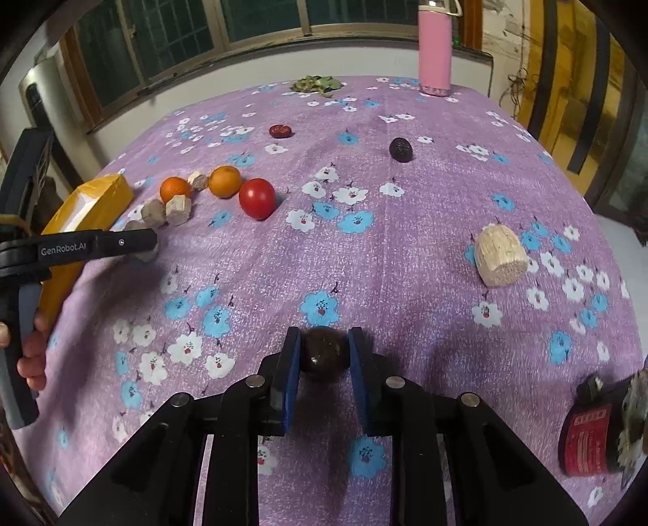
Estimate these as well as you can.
What depth would a depth sensor at the camera report for the spot at pixel x=344, y=276 (inches)? No need to be exact.
=> roughly 6 in
nearer the camera? the spot at pixel x=475, y=115 or the spot at pixel x=320, y=281
=> the spot at pixel x=320, y=281
What's the depth to the spot at pixel x=299, y=272 (inches)? No need to be exact.
=> roughly 6 in
Checking: how far is the spot at pixel x=195, y=154 from my camera right now (inches)? No need to be exact.
=> roughly 11 in
Tell me how far into the scene the spot at pixel x=256, y=211 sits, measured from the camera. Measure in inches. No need to be exact.
=> roughly 7 in
What's the as-the-crow-flies distance from the spot at pixel x=195, y=154 to the spot at pixel x=320, y=281 (inches)? No need to be exact.
=> roughly 11 in
What distance is the spot at pixel x=338, y=425 from the camera at (inches)? No need to be exact.
=> roughly 4 in
